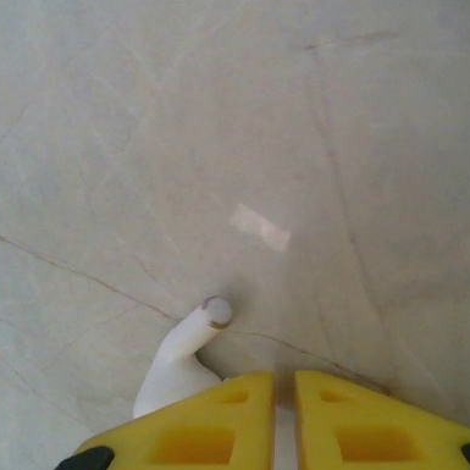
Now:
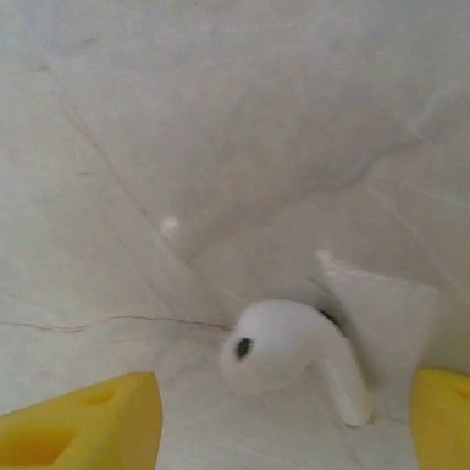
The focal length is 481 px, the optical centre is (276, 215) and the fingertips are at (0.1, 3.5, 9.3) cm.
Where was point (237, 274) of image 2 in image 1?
[436, 342]
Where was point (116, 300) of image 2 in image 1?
[270, 319]
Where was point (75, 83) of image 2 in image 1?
[340, 77]
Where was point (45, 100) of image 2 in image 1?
[293, 85]
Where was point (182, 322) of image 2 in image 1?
[338, 367]
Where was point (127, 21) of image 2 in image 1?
[447, 25]
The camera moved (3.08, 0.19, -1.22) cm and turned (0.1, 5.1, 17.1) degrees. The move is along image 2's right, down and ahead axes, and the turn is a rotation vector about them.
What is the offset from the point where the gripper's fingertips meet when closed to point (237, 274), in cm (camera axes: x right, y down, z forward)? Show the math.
In image 1: (436, 342)
Lens distortion: small
Without the rotation = (436, 342) rotated by (-0.1, -5.1, -17.1) degrees = (420, 294)
Parallax in x = 420 - 237 = 183 px
Pixels from centre = 420 - 276 = 144 px
Depth = (focal length * move right - pixels from centre * move ahead) / parallax = (481 * 3.08 - 144 * (-1.22)) / 183 = (1481.48 - (-175.68)) / 183 = 1657.16 / 183 = 9.1 cm
Right of the camera = (x - centre x) * depth / focal length = (237 - 276) * 9.1 / 481 = -0.7 cm
Down from the camera = (y - centre y) * depth / focal length = (274 - 215) * 9.1 / 481 = 1.1 cm
Offset = (right, down, depth) - fingertips = (-0.7, 1.1, 9.1) - (0.1, 3.5, 9.3) = (-0.8, -2.4, -0.2) cm
Between the fingers? no
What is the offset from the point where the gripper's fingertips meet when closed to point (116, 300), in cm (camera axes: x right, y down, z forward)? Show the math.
In image 1: (270, 319)
Lens distortion: small
Without the rotation = (270, 319) rotated by (-0.1, -5.1, -17.1) degrees = (259, 324)
Parallax in x = 259 - 116 = 143 px
Pixels from centre = 259 - 276 = -17 px
Depth = (focal length * move right - pixels from centre * move ahead) / parallax = (481 * 3.08 - (-17) * (-1.22)) / 143 = (1481.48 - 20.74) / 143 = 1460.74 / 143 = 10.2 cm
Right of the camera = (x - centre x) * depth / focal length = (116 - 276) * 10.2 / 481 = -3.4 cm
Down from the camera = (y - centre y) * depth / focal length = (300 - 215) * 10.2 / 481 = 1.8 cm
Offset = (right, down, depth) - fingertips = (-3.4, 1.8, 10.2) - (0.1, 3.5, 9.3) = (-3.5, -1.7, 0.9) cm
Between the fingers? no
